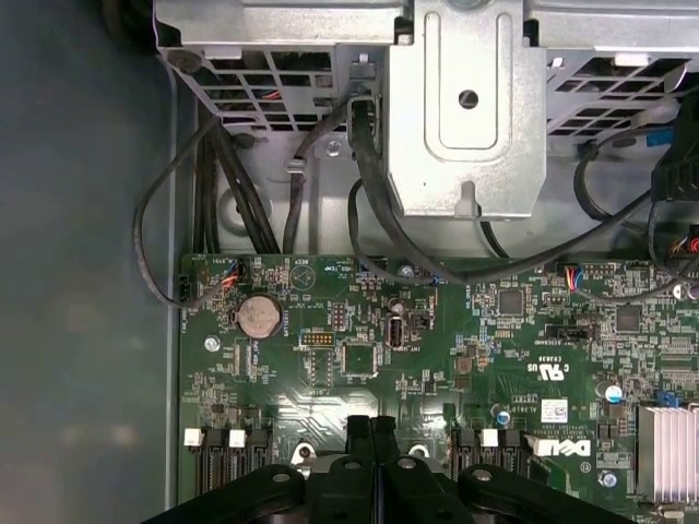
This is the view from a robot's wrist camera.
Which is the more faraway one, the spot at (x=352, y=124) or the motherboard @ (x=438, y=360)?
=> motherboard @ (x=438, y=360)
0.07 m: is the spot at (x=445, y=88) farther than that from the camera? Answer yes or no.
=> Yes
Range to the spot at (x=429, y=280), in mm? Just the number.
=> 212
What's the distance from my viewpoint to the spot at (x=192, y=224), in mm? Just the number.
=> 224
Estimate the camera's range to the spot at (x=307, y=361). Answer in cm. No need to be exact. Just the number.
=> 21
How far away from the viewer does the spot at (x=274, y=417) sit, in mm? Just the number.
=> 212
